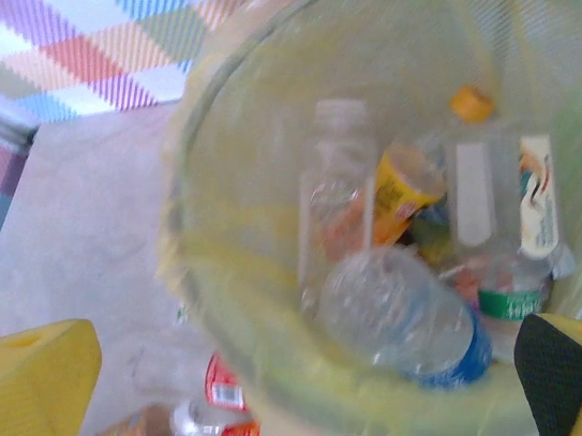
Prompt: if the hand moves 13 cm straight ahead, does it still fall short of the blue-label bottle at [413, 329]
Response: No.

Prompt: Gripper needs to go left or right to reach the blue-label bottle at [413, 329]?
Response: right

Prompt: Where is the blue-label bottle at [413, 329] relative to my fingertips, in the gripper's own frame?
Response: Right 5.5 cm, then down 8.9 cm, then forward 9.0 cm.

